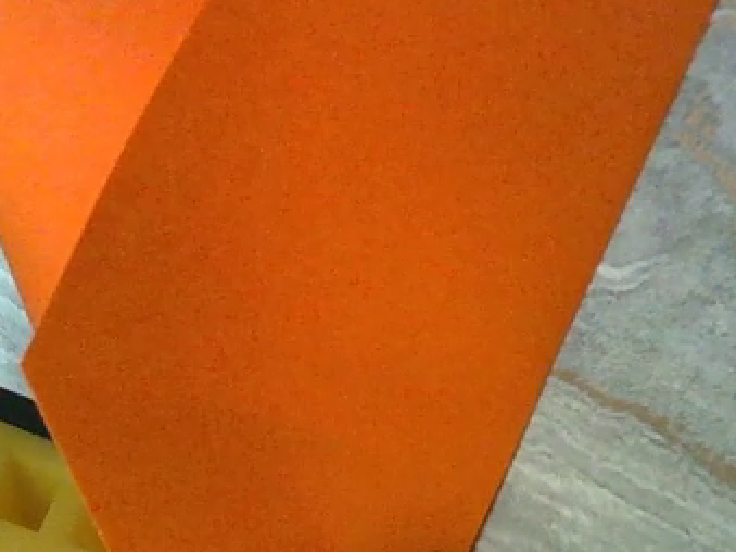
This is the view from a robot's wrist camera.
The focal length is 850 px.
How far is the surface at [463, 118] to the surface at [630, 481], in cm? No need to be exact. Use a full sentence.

Measured point to point, the surface at [463, 118] and the surface at [630, 481] are 4 centimeters apart.

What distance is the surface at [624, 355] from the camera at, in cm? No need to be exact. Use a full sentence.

In this image, the depth of the surface at [624, 355] is roughly 8 centimeters.

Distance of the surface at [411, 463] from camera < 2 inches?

Nope

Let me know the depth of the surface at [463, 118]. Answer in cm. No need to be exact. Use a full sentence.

The range from the camera to the surface at [463, 118] is 7 centimeters.

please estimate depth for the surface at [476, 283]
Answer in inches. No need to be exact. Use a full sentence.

Seen from the camera, the surface at [476, 283] lies at a depth of 3 inches.

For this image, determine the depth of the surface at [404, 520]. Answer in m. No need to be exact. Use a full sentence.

From where the picture was taken, the surface at [404, 520] is about 0.09 meters away.

